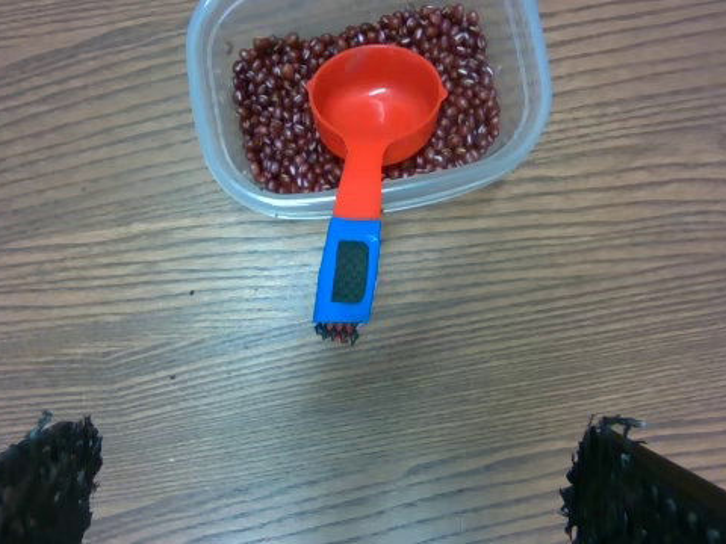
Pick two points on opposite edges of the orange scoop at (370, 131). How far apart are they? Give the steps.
True size ≈ 5.5 cm
Endpoints: (325, 142), (435, 117)
Apparent size = √((435 − 325)² + (142 − 117)²) = 113 px
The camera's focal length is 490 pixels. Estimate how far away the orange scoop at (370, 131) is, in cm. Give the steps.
Distance = focal length × true size / apparent size = 490 × 5.5 / 113 = 23.8 cm
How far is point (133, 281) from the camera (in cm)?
29.3
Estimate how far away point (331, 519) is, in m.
0.290
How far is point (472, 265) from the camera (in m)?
0.291
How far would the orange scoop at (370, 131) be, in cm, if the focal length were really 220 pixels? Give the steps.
Distance = focal length × true size / apparent size = 220 × 5.5 / 113 = 10.7 cm
